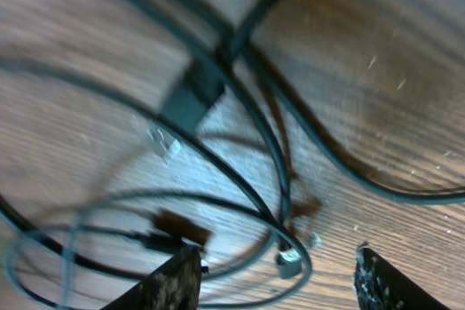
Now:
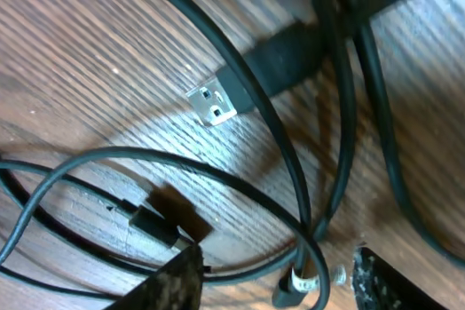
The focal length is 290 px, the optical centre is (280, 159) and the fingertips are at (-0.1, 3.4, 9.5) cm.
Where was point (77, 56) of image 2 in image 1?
[52, 135]
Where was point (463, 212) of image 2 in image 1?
[397, 158]
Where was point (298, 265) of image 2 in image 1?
[278, 242]
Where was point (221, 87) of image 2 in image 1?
[159, 126]
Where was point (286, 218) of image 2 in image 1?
[249, 212]
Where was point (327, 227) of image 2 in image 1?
[293, 205]
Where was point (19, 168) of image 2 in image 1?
[50, 230]
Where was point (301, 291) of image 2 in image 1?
[292, 261]
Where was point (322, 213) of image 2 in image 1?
[282, 196]
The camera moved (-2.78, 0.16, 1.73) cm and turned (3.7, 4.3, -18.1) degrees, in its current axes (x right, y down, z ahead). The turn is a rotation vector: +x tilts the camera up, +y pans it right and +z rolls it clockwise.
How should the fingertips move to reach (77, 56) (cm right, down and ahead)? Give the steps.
Match in image 1: (52, 135)
Lens distortion: small
Corrected for the turn = (52, 135) rotated by (-3.7, -4.3, 18.1) degrees = (35, 76)
Shift in x = 35 - 77 = -42 px
Pixels from centre = 35 - 280 = -245 px
Depth = (focal length × move right - pixels from centre × move ahead) / shift = (290 × (-2.78) - (-245) × 1.73) / (-42) = (-806.2 - (-423.85)) / (-42) = -382.35 / (-42) = 9.1 cm
Right of the camera = (x - centre x) × depth / focal length = (77 - 280) × 9.1 / 290 = -6.4 cm
Down from the camera = (y - centre y) × depth / focal length = (56 - 159) × 9.1 / 290 = -3.2 cm
Offset = (right, down, depth) - fingertips = (-6.4, -3.2, 9.1) - (-0.1, 3.4, 9.5) = (-6.3, -6.6, -0.4) cm
Between the fingers? no
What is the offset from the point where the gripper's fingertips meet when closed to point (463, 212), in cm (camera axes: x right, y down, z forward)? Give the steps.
Match in image 1: (397, 158)
Lens distortion: small
Corrected for the turn = (397, 158) rotated by (-3.7, -4.3, 18.1) degrees = (365, 209)
Shift in x = 365 - 463 = -98 px
Pixels from centre = 365 - 280 = 85 px
Depth = (focal length × move right - pixels from centre × move ahead) / shift = (290 × (-2.78) - 85 × 1.73) / (-98) = (-806.2 - 147.05) / (-98) = -953.25 / (-98) = 9.7 cm
Right of the camera = (x - centre x) × depth / focal length = (463 - 280) × 9.7 / 290 = 6.1 cm
Down from the camera = (y - centre y) × depth / focal length = (212 - 159) × 9.7 / 290 = 1.8 cm
Offset = (right, down, depth) - fingertips = (6.1, 1.8, 9.7) - (-0.1, 3.4, 9.5) = (6.2, -1.6, 0.2) cm
Between the fingers? no
